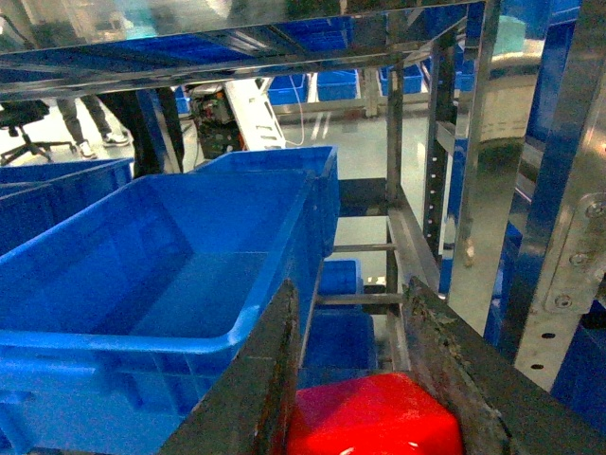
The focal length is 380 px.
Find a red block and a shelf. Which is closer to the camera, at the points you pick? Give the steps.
Red block: at (374, 417), depth ~ 7.3 cm
Shelf: at (473, 190), depth ~ 28.0 cm
Depths: 7.3 < 28.0
Answer: red block
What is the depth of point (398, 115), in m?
0.989
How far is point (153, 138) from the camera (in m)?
1.061
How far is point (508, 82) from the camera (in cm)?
23.6
